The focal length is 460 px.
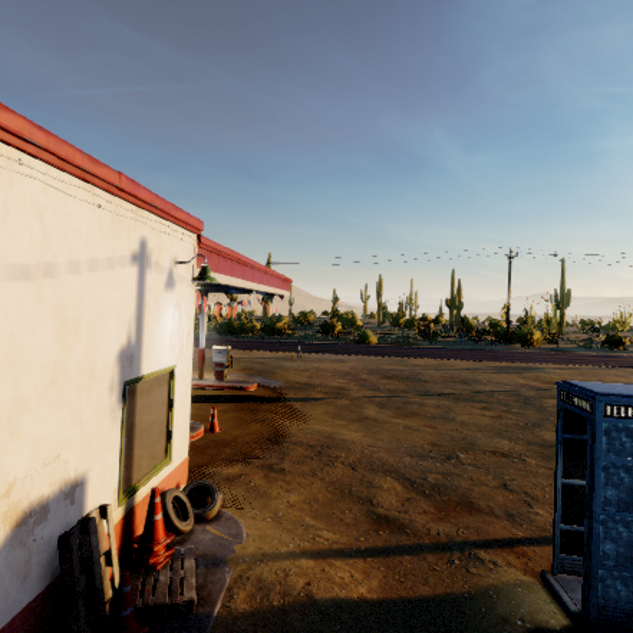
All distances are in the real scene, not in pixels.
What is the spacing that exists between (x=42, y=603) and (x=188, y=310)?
4632 mm

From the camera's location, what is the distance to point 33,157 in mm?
3703

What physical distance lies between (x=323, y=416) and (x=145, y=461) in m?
9.12

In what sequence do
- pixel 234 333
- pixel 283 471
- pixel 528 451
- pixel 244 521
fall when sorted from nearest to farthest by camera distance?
1. pixel 244 521
2. pixel 283 471
3. pixel 528 451
4. pixel 234 333

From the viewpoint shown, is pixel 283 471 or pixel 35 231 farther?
pixel 283 471

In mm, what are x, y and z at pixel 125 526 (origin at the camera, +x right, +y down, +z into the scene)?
(-2532, 2746, 5924)

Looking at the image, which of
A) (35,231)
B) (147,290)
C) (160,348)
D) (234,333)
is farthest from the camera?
(234,333)

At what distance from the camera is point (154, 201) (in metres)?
6.04

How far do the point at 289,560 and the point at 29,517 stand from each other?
3.73 m

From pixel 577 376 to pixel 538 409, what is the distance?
30.7ft

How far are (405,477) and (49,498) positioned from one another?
25.0 feet

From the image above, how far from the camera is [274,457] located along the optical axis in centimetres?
1094

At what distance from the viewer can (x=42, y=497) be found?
4156 mm

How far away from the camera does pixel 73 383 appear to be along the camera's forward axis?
4550mm

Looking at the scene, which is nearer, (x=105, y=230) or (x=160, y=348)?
(x=105, y=230)

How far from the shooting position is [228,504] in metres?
8.26

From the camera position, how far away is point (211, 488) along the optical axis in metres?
7.80

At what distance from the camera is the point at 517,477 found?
1064 centimetres

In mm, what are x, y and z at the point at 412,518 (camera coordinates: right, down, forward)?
(1585, 3445, 8255)

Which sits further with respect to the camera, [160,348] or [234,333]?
[234,333]

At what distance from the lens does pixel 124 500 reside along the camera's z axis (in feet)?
19.0

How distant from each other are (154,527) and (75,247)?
3785 mm

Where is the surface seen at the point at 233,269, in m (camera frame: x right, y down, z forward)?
(-2.07, -1.16, 10.94)
